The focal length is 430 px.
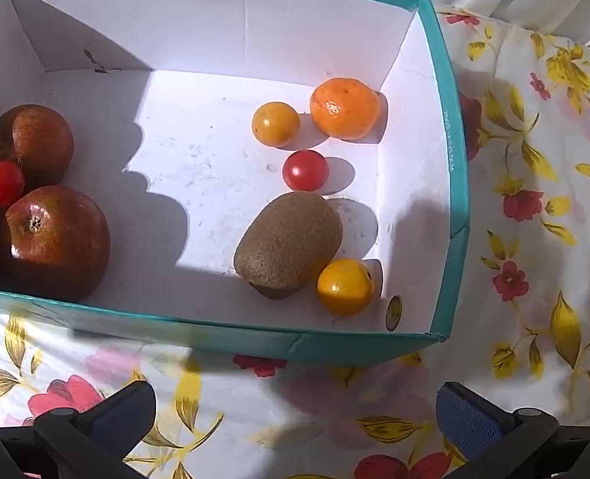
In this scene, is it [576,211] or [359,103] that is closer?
[359,103]

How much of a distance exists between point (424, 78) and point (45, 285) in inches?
9.45

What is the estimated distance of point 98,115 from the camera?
0.961 ft

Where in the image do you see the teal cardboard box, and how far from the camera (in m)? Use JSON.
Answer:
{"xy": [459, 192], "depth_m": 0.178}

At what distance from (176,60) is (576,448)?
13.00 inches

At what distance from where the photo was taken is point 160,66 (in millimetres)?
307

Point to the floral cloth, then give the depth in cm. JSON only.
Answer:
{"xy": [577, 297], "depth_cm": 28.3}

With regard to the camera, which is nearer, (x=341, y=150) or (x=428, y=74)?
(x=428, y=74)

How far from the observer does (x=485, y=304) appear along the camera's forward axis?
271mm

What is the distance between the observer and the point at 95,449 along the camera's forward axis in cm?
6.6

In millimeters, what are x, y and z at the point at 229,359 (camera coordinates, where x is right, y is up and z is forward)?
(-38, -70, 244)

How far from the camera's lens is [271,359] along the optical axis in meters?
0.24

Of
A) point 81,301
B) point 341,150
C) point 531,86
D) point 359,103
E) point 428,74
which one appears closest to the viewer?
point 428,74

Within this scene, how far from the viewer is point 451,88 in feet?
0.65

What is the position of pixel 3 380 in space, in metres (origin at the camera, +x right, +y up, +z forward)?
(-0.189, -0.086, 0.222)

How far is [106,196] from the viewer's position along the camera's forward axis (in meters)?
0.27

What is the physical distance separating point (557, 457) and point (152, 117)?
1.009 feet

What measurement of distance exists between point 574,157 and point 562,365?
19.0cm

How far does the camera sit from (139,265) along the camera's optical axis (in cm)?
25.6
